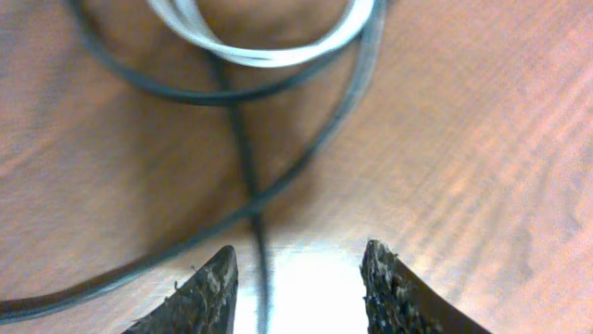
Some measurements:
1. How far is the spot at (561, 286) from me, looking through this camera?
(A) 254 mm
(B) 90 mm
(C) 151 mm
(C)
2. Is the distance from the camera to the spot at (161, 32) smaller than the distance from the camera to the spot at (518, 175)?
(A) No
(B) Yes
(B)
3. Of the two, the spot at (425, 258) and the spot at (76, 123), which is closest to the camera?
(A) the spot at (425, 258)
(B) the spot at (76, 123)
(B)
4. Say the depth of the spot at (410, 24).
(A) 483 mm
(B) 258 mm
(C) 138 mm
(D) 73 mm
(C)
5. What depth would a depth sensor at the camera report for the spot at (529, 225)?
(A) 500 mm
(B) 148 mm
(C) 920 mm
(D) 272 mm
(B)
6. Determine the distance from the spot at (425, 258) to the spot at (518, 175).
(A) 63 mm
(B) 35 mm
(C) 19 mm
(A)
